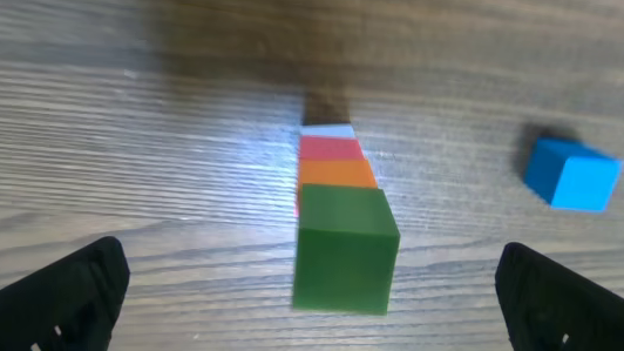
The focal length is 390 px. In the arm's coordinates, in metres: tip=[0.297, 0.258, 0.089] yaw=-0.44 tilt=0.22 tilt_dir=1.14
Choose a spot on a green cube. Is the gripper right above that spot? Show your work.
Green cube: at (345, 248)
Where the gripper would land: (311, 261)
Offset right in the image ≈ 0.009 m
Offset up in the image ≈ 0.004 m
Image right, in the arm's axes = (cos(yaw), sin(yaw)) = (cos(-0.44), sin(-0.44)) = (0.905, -0.426)
Image up, in the arm's axes = (-sin(yaw), cos(yaw)) = (0.426, 0.905)
Move = offset right × image right + offset up × image up = 0.009 × (0.905, -0.426) + 0.004 × (0.426, 0.905) = (0.010, 0.000) m
Target = tip + move = (0.297, 0.258) + (0.010, 0.000) = (0.307, 0.258) m
Distance to move = √(0.010² + 0.000²) = 0.010 m
Lined up (within 0.02 m)? 0.010 < 0.02, so yes
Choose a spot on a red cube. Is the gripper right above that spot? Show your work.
Red cube: at (327, 148)
Where the gripper would land: (311, 261)
Offset right in the image ≈ 0.006 m
Offset up in the image ≈ 0.011 m
Image right, in the arm's axes = (cos(yaw), sin(yaw)) = (cos(-0.44), sin(-0.44)) = (0.905, -0.426)
Image up, in the arm's axes = (-sin(yaw), cos(yaw)) = (0.426, 0.905)
Move = offset right × image right + offset up × image up = 0.006 × (0.905, -0.426) + 0.011 × (0.426, 0.905) = (0.010, 0.007) m
Target = tip + move = (0.297, 0.258) + (0.010, 0.007) = (0.307, 0.265) m
Distance to move = √(0.010² + 0.007²) = 0.012 m
Lined up (within 0.02 m)? 0.012 < 0.02, so yes
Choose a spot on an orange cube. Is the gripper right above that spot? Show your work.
Orange cube: at (336, 174)
Where the gripper would land: (311, 261)
Offset right in the image ≈ 0.008 m
Offset up in the image ≈ 0.011 m
Image right, in the arm's axes = (cos(yaw), sin(yaw)) = (cos(-0.44), sin(-0.44)) = (0.905, -0.426)
Image up, in the arm's axes = (-sin(yaw), cos(yaw)) = (0.426, 0.905)
Move = offset right × image right + offset up × image up = 0.008 × (0.905, -0.426) + 0.011 × (0.426, 0.905) = (0.012, 0.007) m
Target = tip + move = (0.297, 0.258) + (0.012, 0.007) = (0.309, 0.265) m
Distance to move = √(0.012² + 0.007²) = 0.014 m
Lined up (within 0.02 m)? 0.014 < 0.02, so yes
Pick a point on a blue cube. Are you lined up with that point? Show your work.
Blue cube: at (571, 174)
Where the gripper would land: (311, 261)
Offset right in the image ≈ 0.118 m
Offset up in the image ≈ -0.003 m
Image right, in the arm's axes = (cos(yaw), sin(yaw)) = (cos(-0.44), sin(-0.44)) = (0.905, -0.426)
Image up, in the arm's axes = (-sin(yaw), cos(yaw)) = (0.426, 0.905)
Move = offset right × image right + offset up × image up = 0.118 × (0.905, -0.426) + (-0.003) × (0.426, 0.905) = (0.106, -0.053) m
Target = tip + move = (0.297, 0.258) + (0.106, -0.053) = (0.403, 0.205) m
Distance to move = √(0.106² + (-0.053)²) = 0.119 m
Lined up (within 0.02 m)? 0.119 ≥ 0.02, so no
